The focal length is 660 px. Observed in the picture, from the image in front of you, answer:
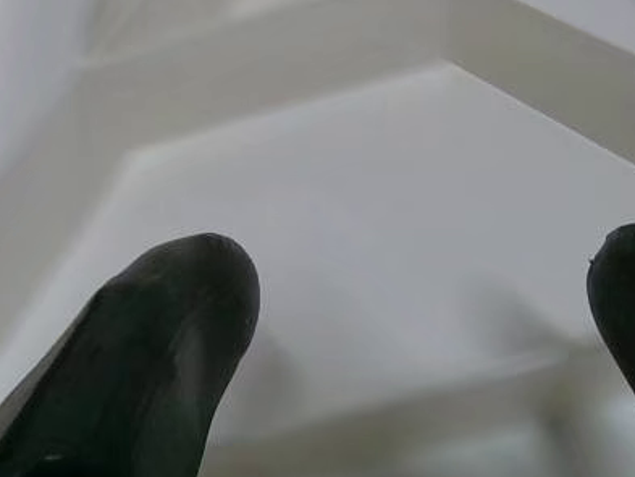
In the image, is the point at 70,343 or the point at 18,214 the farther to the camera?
the point at 18,214

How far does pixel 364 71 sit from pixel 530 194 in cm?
5.8

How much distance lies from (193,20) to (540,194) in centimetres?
11.8

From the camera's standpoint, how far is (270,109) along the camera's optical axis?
6.90 inches

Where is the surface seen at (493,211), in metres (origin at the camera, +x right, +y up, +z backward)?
(0.039, 0.006, -0.144)

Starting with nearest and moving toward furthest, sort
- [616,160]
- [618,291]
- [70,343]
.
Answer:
[70,343]
[618,291]
[616,160]

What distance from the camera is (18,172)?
0.587 feet

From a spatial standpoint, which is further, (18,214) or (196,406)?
(18,214)

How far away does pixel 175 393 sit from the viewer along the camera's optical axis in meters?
0.072

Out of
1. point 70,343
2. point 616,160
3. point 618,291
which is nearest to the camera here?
point 70,343

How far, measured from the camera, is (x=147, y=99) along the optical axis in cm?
18.4

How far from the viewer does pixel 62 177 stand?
6.95 inches

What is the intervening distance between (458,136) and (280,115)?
4.8 centimetres

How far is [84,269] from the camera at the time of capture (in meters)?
0.163

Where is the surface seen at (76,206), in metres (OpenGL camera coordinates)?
(-0.061, 0.008, -0.172)

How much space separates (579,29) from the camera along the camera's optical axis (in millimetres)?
148

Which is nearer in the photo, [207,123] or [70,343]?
[70,343]

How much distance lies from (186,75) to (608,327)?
0.133 m

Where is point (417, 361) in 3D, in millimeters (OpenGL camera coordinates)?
(20, -24, -128)

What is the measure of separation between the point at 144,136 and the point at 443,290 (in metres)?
0.093

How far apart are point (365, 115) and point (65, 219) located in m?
0.080

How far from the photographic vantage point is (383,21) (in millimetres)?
172

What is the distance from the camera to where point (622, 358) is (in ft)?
0.298
